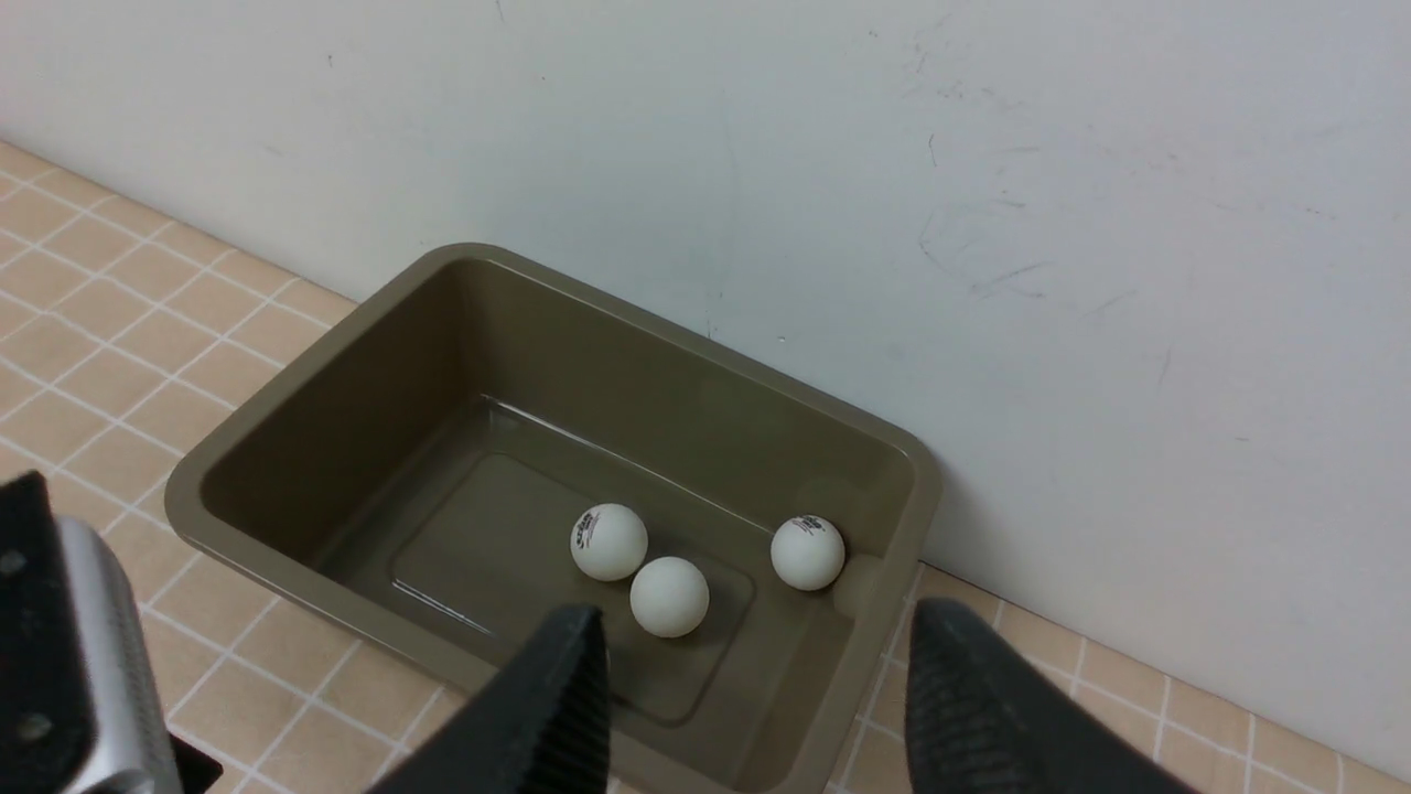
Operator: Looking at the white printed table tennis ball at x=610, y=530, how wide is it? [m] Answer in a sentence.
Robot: The breadth of the white printed table tennis ball at x=610, y=530 is about 0.040 m.
